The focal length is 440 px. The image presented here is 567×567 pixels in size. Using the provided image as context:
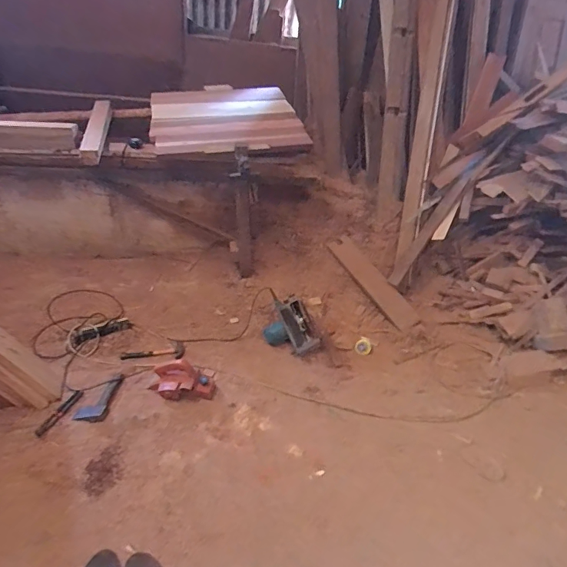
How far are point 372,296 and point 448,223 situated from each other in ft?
1.925

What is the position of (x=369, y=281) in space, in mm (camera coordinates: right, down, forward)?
(501, -21, 2526)

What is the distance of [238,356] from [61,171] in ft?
4.216

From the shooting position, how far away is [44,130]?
198.0 centimetres

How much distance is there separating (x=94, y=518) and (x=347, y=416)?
999 mm

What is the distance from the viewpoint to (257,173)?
212.7 cm

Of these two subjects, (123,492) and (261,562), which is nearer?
(261,562)

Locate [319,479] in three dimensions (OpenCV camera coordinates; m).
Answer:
(0.133, 0.694, 1.631)

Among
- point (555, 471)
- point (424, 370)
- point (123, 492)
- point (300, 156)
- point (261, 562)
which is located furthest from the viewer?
point (300, 156)

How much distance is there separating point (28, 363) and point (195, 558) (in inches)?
37.82

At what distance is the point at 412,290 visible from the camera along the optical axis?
102.54 inches

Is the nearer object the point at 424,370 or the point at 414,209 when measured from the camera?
the point at 424,370

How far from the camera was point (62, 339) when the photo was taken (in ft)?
6.735

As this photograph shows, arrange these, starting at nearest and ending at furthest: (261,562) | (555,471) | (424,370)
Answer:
(261,562) < (555,471) < (424,370)

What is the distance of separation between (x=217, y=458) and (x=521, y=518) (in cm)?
112.6

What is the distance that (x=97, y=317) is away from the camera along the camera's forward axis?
7.068ft

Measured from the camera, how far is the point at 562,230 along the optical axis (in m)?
2.363

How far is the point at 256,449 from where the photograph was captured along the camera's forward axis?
1.734 meters

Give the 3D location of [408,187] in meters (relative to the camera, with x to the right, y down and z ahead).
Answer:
(0.743, -0.575, 2.559)

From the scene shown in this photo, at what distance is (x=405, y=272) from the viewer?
2496mm

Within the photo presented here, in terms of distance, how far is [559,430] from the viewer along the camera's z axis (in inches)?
78.09

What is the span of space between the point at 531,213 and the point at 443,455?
4.595 ft

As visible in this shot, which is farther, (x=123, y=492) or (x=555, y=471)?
(x=555, y=471)
